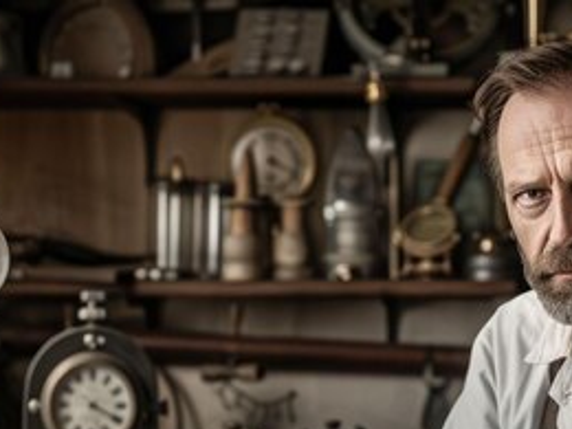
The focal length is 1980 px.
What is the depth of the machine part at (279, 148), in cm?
628.5
